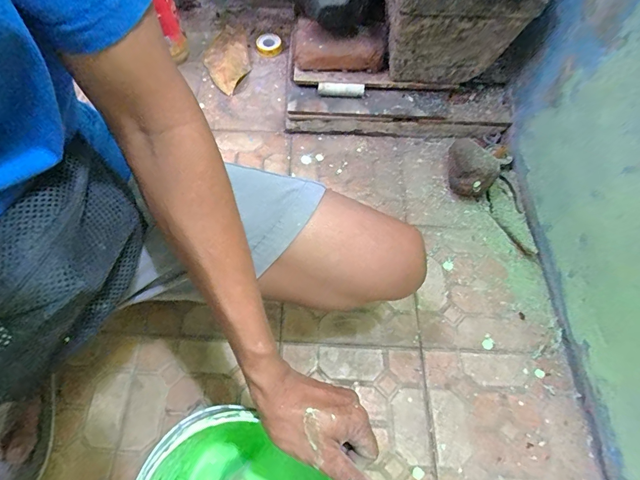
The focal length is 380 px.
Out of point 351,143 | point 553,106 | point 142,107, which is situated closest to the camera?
point 142,107

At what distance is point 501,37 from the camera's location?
1.984 ft

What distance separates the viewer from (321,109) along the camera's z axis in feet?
2.269

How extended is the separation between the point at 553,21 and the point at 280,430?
70.0cm

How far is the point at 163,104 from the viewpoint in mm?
226

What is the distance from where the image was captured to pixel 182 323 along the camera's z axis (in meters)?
0.534

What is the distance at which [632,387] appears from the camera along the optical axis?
0.463 metres

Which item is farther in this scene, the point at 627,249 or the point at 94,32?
the point at 627,249

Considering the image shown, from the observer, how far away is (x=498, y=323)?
574 mm

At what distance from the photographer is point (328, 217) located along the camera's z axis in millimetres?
379

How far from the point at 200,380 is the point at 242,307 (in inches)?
11.02

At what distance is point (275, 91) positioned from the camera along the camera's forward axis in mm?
782

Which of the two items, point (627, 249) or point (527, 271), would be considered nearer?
point (627, 249)

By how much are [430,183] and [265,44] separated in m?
0.482

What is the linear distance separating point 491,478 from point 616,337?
22.7 centimetres

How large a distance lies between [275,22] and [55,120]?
81.6 centimetres

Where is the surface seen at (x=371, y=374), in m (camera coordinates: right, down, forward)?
(0.069, 0.186, 0.527)

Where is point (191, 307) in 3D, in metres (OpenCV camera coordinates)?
(-0.190, 0.099, 0.536)

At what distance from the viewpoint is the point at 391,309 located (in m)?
0.570

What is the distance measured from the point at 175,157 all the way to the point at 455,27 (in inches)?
21.30

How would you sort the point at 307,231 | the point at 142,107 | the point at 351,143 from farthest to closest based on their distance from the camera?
the point at 351,143 > the point at 307,231 > the point at 142,107

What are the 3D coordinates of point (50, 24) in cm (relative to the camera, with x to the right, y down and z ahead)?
(-13.3, -10.6, 17.4)

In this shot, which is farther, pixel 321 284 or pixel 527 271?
pixel 527 271
